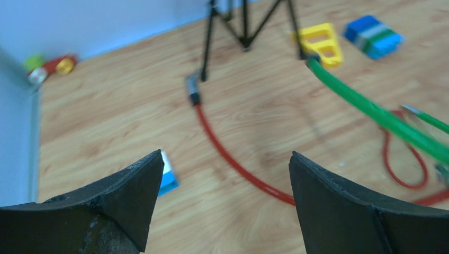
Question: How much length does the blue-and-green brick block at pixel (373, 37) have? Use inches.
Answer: 4.3 inches

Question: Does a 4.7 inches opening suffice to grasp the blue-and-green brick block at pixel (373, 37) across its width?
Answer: yes

